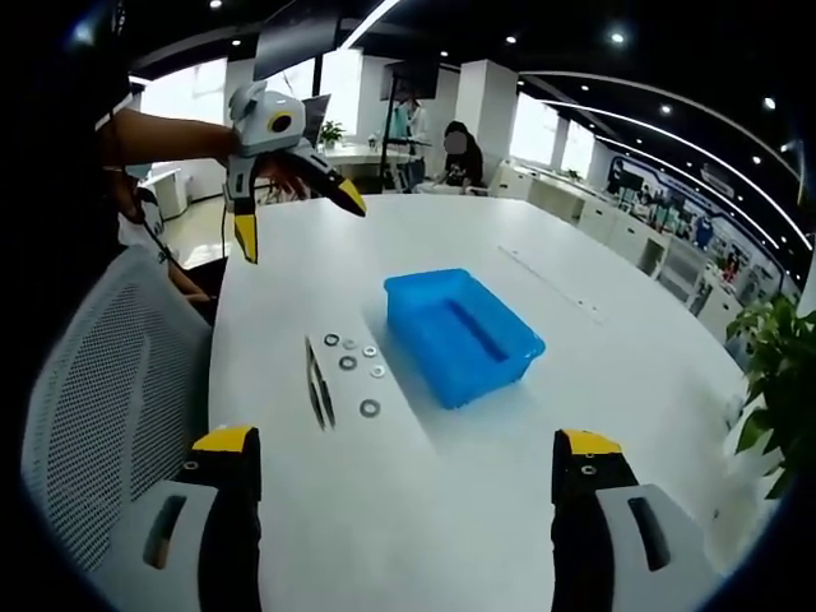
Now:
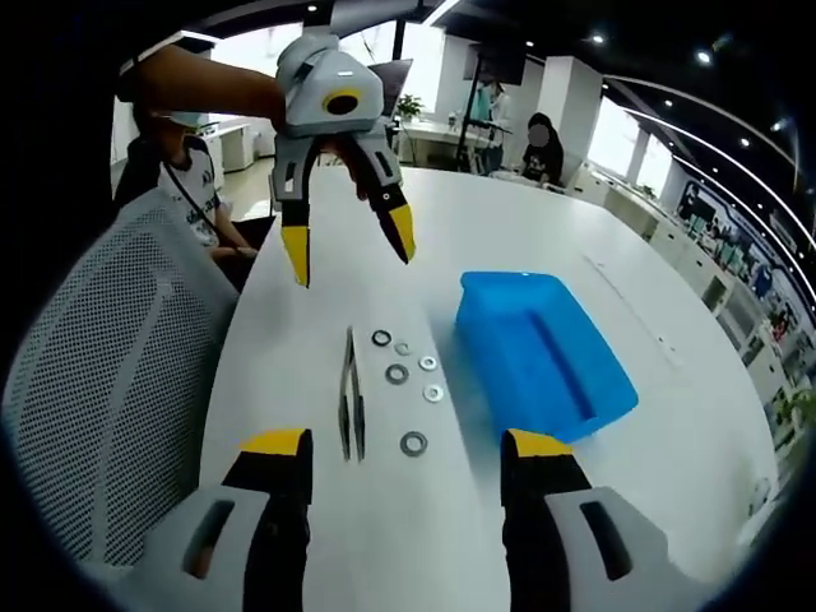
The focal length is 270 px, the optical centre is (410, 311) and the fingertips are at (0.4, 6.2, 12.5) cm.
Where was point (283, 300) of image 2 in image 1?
[249, 323]
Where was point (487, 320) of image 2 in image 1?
[411, 313]
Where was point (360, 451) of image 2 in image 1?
[331, 419]
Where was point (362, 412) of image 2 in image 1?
[327, 392]
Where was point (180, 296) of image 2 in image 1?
[166, 332]
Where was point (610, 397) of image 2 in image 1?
[520, 350]
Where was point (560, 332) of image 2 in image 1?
[474, 311]
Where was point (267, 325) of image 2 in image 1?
[239, 344]
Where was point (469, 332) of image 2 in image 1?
[398, 324]
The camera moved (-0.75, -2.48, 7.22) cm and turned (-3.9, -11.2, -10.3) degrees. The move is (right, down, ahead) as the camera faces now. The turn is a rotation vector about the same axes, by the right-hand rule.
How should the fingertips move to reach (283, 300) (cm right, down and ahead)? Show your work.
In image 1: (249, 323)
Lens distortion: too large to triangulate
Depth by eye: about 26.1 cm
Right of the camera: about -13.3 cm
Down from the camera: about -1.2 cm
From the fingertips = (right, down, depth) - fingertips = (-13.3, -1.2, 26.1) - (0.4, 6.2, 12.5) = (-13.7, -7.4, 13.6) cm
Between the fingers? no
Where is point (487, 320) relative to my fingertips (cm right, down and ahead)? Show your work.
In image 1: (411, 313)
Lens distortion: too large to triangulate
Depth by eye: about 20.2 cm
Right of the camera = (x - centre x) * depth / focal length = (487 - 410) * 20.2 / 270 = 5.8 cm
Down from the camera = (y - centre y) * depth / focal length = (320 - 311) * 20.2 / 270 = 0.7 cm
From the fingertips = (right, down, depth) - fingertips = (5.8, 0.7, 20.2) - (0.4, 6.2, 12.5) = (5.4, -5.5, 7.7) cm
Between the fingers? no
